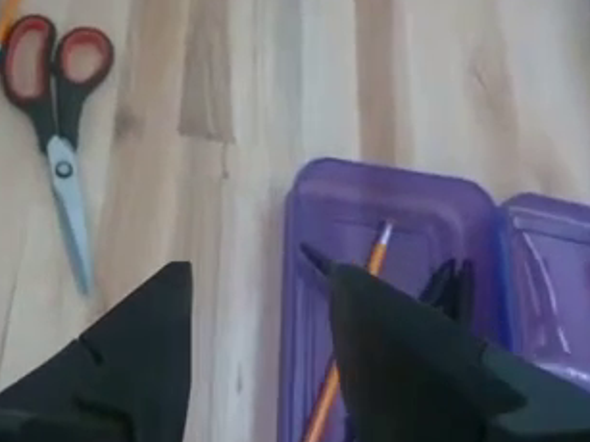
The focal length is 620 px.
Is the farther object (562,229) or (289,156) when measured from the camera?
(562,229)

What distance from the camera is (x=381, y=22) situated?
501mm

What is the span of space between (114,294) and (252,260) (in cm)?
9.0

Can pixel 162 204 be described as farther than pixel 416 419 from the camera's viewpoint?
Yes

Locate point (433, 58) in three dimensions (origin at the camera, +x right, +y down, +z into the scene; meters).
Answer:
(0.107, -0.128, 0.504)

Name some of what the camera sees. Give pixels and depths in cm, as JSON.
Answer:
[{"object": "orange pencil", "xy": [316, 431], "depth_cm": 37.5}]

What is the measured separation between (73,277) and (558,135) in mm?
382

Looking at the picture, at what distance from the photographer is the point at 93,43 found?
412mm

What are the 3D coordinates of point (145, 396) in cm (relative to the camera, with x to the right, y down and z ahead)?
(-1.6, 1.8, 6.4)

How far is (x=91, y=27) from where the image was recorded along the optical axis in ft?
1.35

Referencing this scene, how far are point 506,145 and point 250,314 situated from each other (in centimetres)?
24.3

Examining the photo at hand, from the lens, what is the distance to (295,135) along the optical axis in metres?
0.44

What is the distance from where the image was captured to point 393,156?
18.18 inches

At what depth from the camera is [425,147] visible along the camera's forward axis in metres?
0.47

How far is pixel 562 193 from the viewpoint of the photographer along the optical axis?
0.50 m

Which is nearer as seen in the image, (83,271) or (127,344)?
(127,344)

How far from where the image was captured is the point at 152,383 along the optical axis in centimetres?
6.7

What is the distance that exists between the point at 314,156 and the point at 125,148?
13.1cm
